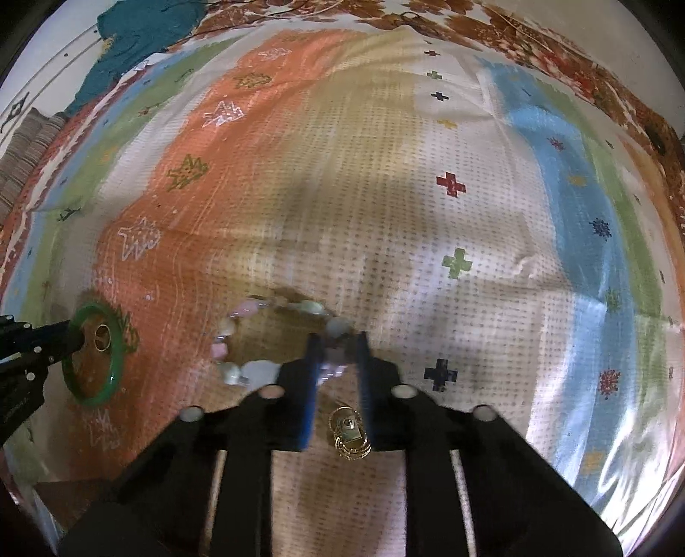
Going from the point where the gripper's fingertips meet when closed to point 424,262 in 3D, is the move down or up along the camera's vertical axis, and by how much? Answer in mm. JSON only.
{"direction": "up", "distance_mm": 45}

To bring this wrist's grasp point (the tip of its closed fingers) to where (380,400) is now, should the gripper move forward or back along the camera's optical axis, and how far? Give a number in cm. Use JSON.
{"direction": "back", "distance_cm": 5.3}

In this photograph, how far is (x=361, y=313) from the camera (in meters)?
0.122

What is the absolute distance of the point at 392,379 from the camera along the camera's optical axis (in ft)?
0.286

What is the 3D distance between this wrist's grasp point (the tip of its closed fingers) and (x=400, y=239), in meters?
0.064

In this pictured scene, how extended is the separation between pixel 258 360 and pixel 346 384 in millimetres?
42

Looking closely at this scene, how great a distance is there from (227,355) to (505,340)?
0.458ft

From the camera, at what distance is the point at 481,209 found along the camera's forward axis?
139 mm

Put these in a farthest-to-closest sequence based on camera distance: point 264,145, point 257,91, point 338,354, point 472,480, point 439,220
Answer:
point 257,91
point 264,145
point 439,220
point 338,354
point 472,480

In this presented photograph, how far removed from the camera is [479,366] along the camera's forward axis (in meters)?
0.109

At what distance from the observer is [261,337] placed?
0.396ft

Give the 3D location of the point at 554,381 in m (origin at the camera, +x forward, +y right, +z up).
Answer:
(0.102, 0.118, -0.056)

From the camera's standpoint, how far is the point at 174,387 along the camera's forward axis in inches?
4.37

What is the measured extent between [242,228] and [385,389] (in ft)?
0.361

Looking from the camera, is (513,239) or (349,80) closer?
(513,239)

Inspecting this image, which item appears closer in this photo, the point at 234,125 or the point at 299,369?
the point at 299,369

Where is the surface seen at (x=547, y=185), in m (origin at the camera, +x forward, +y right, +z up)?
(0.151, 0.162, 0.075)

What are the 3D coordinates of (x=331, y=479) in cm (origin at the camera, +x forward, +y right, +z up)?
(9.6, -0.5, -9.2)

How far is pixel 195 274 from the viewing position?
5.04 inches

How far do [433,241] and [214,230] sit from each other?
122 millimetres

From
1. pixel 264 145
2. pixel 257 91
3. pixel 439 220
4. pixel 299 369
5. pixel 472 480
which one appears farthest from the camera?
pixel 257 91

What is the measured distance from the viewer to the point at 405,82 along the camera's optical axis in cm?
19.5

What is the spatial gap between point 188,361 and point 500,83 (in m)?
0.412

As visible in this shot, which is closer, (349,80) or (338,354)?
(338,354)

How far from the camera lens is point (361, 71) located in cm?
20.5

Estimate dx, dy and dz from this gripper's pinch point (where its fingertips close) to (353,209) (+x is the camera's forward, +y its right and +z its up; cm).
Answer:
(0.9, 0.5, 7.4)

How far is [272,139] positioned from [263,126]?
0.071 feet
